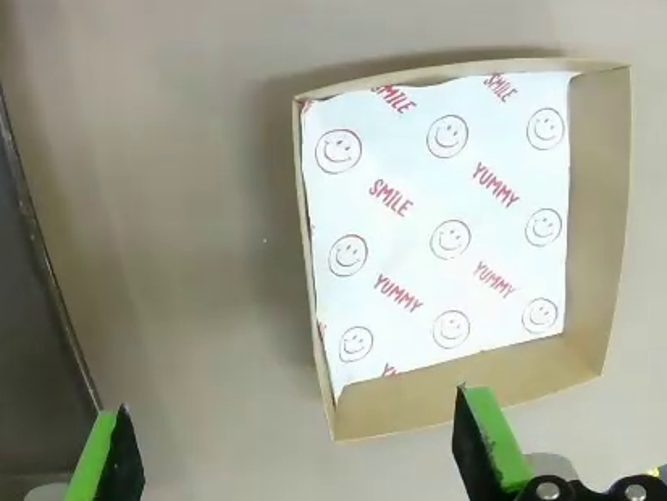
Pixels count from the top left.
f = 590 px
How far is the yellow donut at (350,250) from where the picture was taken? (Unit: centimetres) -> I'd need a view that shows the yellow donut, and this one doesn't.
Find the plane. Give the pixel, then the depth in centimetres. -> I can't see the plane here.
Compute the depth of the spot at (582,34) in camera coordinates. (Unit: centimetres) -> 21.7cm from the camera.
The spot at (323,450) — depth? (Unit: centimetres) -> About 27.4cm.
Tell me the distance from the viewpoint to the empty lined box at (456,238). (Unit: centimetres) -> Close to 24.2cm.
